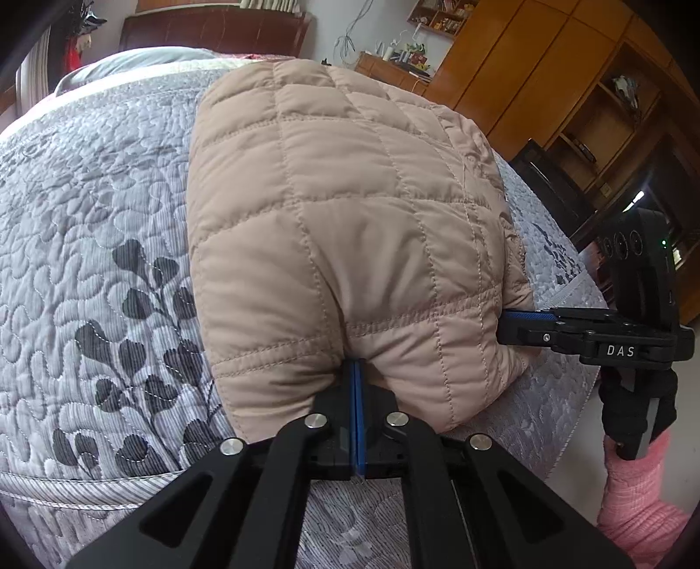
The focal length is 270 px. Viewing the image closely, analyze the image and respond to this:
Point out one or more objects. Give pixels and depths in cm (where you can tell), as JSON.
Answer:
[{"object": "folded tan quilted jacket", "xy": [350, 210], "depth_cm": 10.9}, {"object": "grey pillow", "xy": [145, 59]}, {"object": "bed", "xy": [88, 184]}]

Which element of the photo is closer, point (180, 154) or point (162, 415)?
point (162, 415)

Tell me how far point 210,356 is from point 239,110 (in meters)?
0.150

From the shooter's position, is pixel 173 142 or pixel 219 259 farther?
pixel 173 142

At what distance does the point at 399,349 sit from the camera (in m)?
0.112

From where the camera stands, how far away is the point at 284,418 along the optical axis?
9.5 centimetres

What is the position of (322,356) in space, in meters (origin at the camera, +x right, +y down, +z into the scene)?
(-0.010, 0.023, 0.102)

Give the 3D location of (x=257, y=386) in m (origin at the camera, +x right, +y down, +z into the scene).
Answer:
(-0.035, 0.033, 0.094)

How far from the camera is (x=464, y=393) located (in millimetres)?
118

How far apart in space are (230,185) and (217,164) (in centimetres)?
2.5

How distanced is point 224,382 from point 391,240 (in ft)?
0.296

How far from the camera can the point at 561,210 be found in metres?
0.859

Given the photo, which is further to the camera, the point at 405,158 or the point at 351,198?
the point at 405,158

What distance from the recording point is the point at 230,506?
0.046m

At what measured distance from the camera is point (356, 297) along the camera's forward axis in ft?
0.350

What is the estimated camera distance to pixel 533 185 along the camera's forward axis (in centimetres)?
92.7

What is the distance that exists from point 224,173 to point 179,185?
0.293 feet

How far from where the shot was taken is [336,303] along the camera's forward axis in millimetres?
106
